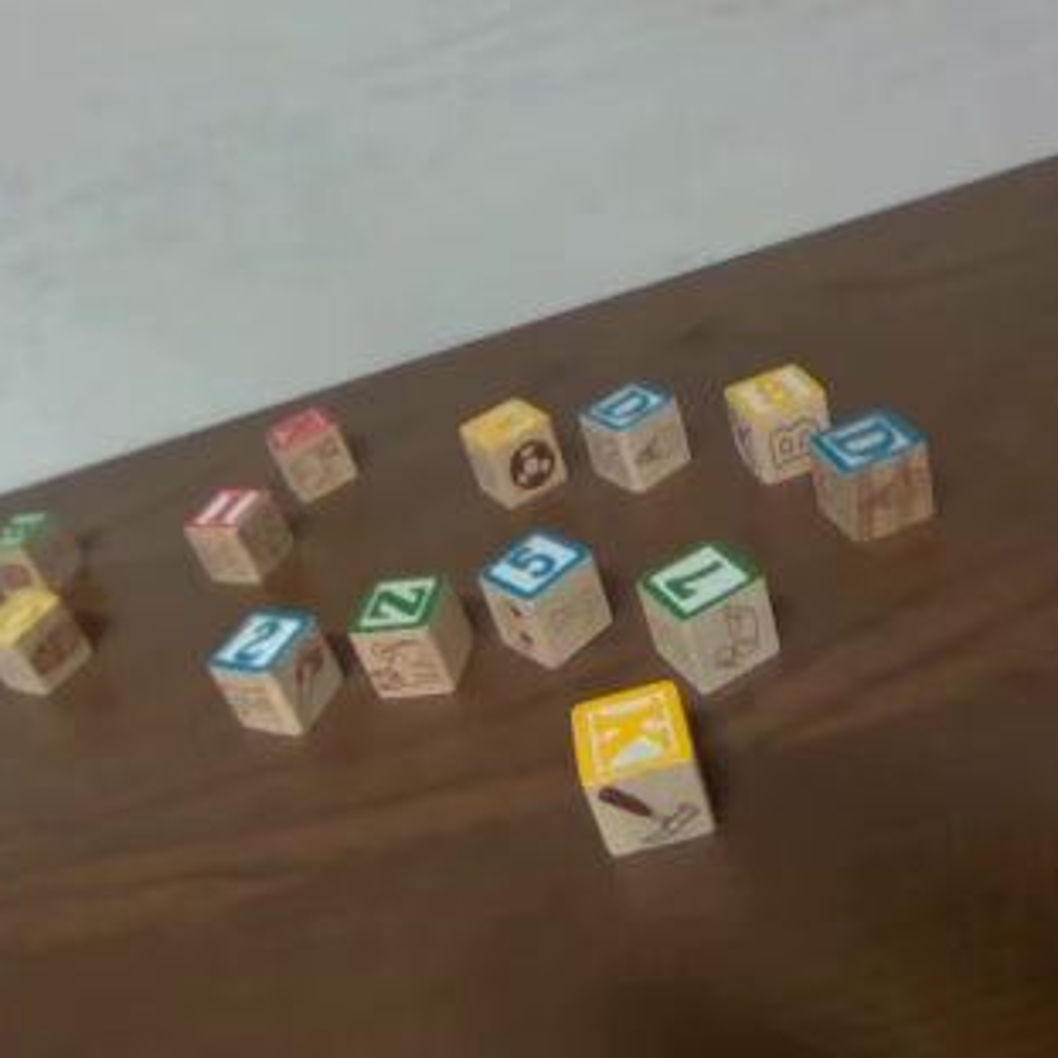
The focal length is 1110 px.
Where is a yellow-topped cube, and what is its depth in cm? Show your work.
Pixel: (641, 784)
Endpoints: (619, 695), (659, 847)
Apparent size = sqrt((659 - 619)^2 + (847 - 695)^2) = 157 px
Physical size: about 4.1 cm
Distance from the camera = focal length * physical size / apparent size = 1110 * 4.1 / 157 = 29.0 cm
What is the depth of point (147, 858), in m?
0.356
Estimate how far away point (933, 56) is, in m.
0.565
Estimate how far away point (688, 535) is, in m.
0.412
